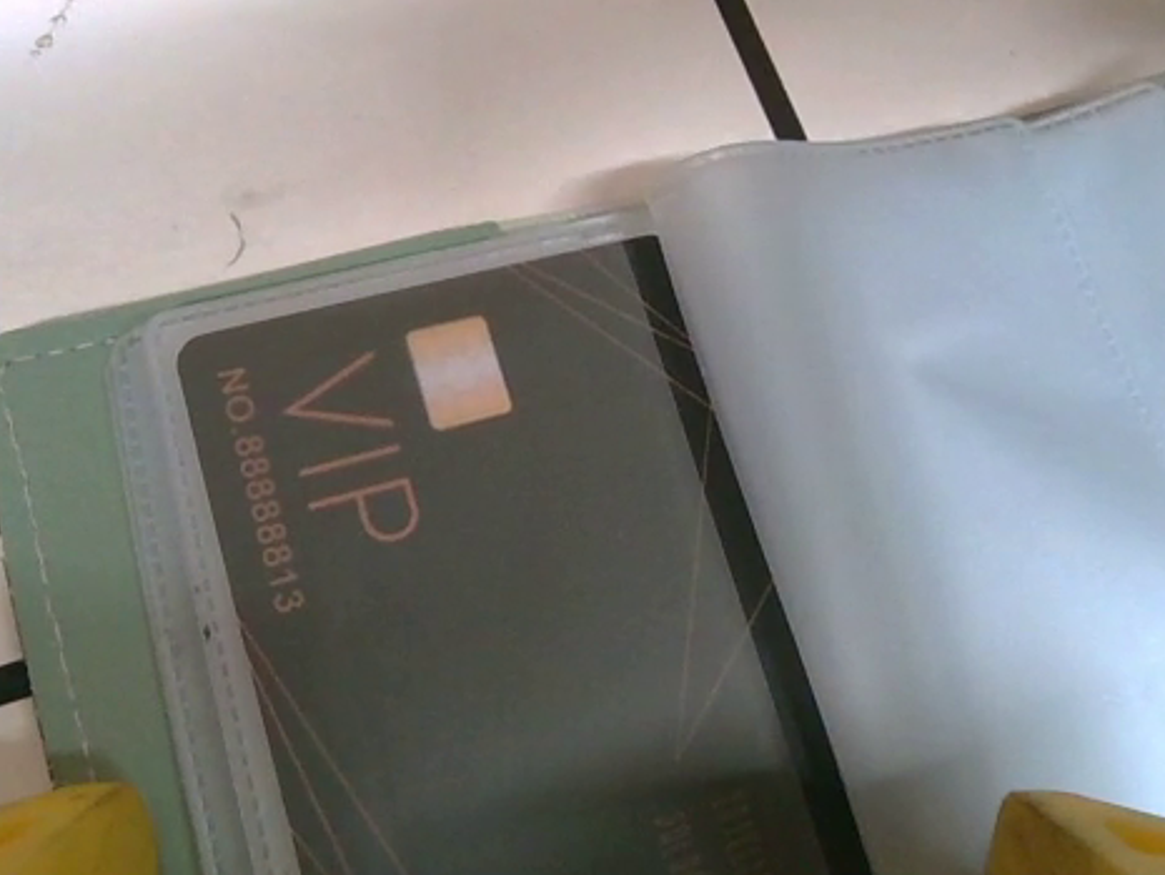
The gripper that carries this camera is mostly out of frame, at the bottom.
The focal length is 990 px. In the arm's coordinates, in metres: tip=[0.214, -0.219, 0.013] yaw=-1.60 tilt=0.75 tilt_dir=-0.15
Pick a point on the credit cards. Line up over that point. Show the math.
Credit cards: pixel (509, 723)
Spot straight below the gripper: (567, 837)
Error right in the picture ≈ -0.006 m
Error up in the picture ≈ 0.010 m
Picture right, in the arm's axes = (cos(yaw), sin(yaw)) = (cos(-1.60), sin(-1.60)) = (-0.029, -1.000)
Picture up, in the arm's axes = (-sin(yaw), cos(yaw)) = (1.000, -0.029)
Move = error right × picture right + error up × picture up = -0.006 × (-0.029, -1.000) + 0.010 × (1.000, -0.029) = (0.010, 0.006) m
New position = tip + move = (0.214, -0.219) + (0.010, 0.006) = (0.224, -0.213) m
Length of the move = √(0.010² + 0.006²) = 0.012 m
Lined up before moving (within 0.02 m)? 0.012 < 0.02, so yes
